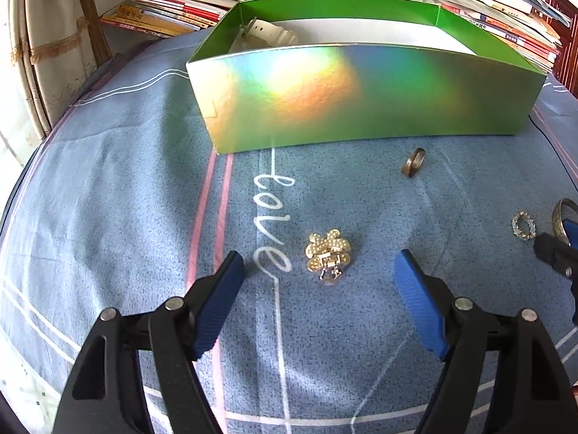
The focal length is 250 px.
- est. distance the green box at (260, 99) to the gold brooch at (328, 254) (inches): 4
